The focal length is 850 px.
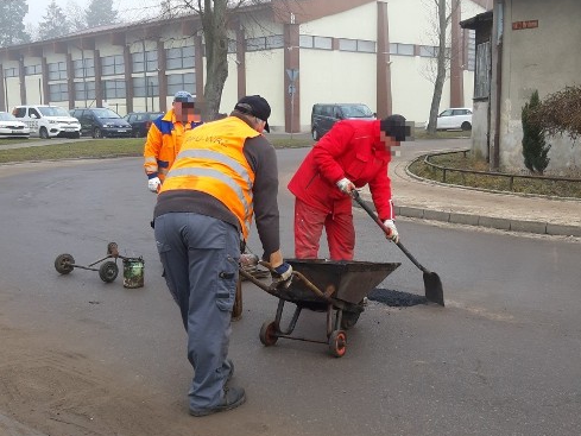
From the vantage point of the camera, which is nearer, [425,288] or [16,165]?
[425,288]

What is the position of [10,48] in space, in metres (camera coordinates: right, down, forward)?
(-23.69, -14.34, 72.33)

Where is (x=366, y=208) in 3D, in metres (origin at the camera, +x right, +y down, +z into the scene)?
(0.64, -0.08, 7.13)

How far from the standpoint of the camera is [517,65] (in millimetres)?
17643

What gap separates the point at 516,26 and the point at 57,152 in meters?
18.4

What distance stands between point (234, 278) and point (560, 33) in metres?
14.1

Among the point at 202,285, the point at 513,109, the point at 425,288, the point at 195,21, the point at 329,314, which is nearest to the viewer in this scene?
the point at 202,285

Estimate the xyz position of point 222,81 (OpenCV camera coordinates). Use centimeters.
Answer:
(-259, -523, 3269)

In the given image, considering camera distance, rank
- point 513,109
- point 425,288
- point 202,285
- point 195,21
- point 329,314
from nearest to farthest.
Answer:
point 202,285 < point 329,314 < point 425,288 < point 513,109 < point 195,21

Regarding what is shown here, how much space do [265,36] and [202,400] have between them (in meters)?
46.6

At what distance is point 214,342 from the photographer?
4785 millimetres

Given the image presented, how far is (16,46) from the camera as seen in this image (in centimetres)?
7170

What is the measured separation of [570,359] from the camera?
584 cm

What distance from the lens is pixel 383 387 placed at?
527 centimetres

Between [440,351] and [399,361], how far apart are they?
39cm

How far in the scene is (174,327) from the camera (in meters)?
6.71

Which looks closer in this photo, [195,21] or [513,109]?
[513,109]

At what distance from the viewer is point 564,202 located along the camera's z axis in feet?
44.6

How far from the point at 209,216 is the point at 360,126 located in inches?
97.0

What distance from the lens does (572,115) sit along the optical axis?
583 inches

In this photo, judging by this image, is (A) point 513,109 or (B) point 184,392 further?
(A) point 513,109

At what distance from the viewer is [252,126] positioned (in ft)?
16.8

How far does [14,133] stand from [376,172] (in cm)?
3753
